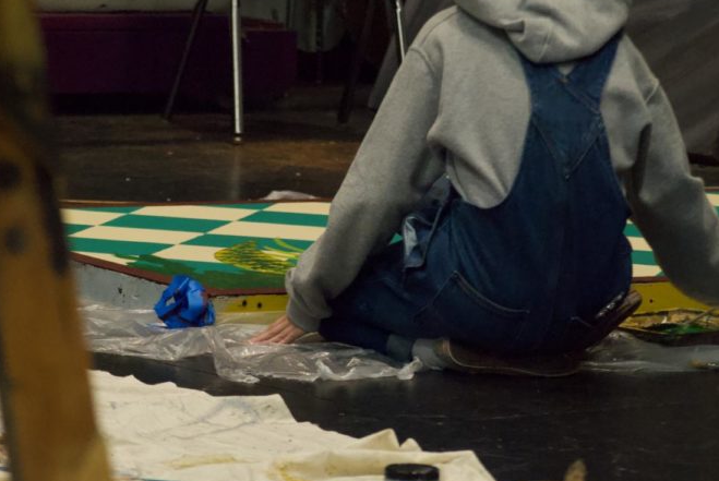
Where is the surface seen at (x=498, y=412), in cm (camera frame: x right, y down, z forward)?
(16, 20, 378)

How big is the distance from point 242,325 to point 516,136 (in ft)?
2.56

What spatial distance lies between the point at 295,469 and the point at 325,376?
3.00 feet

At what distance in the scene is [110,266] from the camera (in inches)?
192

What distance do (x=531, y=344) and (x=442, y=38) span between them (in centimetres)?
41

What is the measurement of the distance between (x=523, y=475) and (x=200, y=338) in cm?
114

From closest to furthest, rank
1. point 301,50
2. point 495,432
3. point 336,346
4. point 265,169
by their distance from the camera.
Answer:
point 495,432 → point 336,346 → point 265,169 → point 301,50

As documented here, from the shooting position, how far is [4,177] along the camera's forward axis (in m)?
1.37

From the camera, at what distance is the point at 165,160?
8007mm

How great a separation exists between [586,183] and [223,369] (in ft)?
1.77

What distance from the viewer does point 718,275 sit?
418 centimetres

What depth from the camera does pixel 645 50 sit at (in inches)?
356

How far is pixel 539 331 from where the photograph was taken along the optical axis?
158 inches

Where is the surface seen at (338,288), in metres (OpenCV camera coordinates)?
(-0.03, 0.06, 4.22)

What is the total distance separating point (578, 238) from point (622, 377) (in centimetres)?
31

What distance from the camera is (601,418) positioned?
12.3 feet

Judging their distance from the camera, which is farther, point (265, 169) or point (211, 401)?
point (265, 169)

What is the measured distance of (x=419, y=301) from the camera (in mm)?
4110

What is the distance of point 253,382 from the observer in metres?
4.01

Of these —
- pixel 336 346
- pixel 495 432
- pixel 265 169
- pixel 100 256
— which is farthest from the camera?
pixel 265 169

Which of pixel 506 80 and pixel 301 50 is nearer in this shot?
pixel 506 80

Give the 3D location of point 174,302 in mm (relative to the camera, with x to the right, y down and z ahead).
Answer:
(-259, 87, 4493)

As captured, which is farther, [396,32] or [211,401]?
[396,32]
